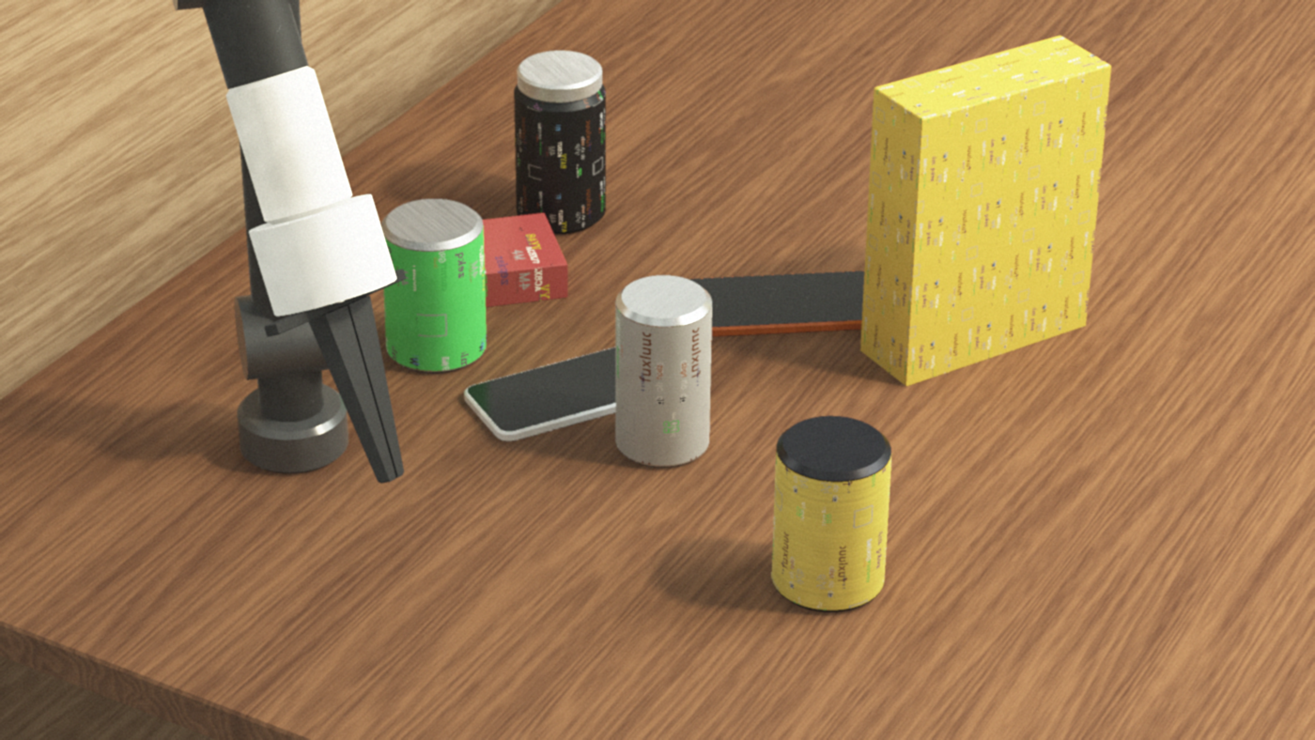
How wide is the jar, so I know how far to open the claw (m)? 0.07 m
I'd like the real length of the jar, please. Measure in m. 0.14 m
